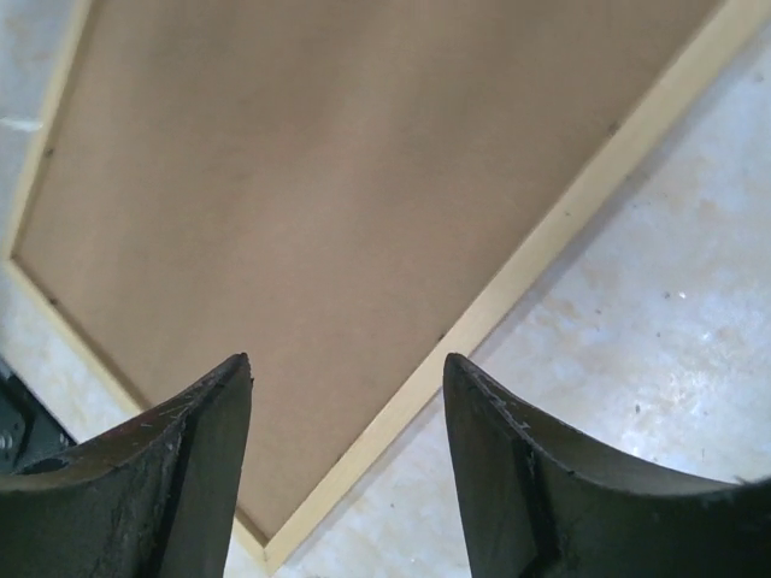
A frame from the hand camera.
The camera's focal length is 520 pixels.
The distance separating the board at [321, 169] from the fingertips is 6.4 inches.
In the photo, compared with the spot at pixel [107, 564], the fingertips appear higher.
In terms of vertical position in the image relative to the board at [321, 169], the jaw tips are further down.
